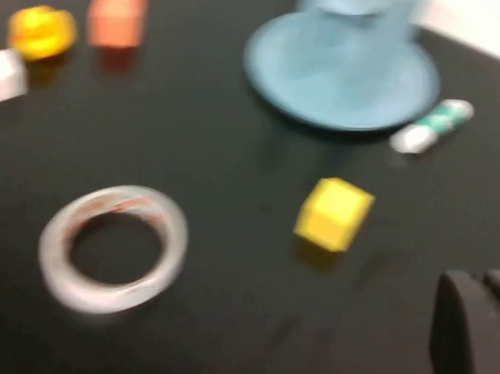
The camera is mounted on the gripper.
Out of the yellow rubber duck and the yellow cube, which is closer in? Reply in plain English.
Looks like the yellow cube.
How wide is the yellow rubber duck, for grasping purposes in centimetres? Reply in plain English.
I'd say 6.2 centimeters.
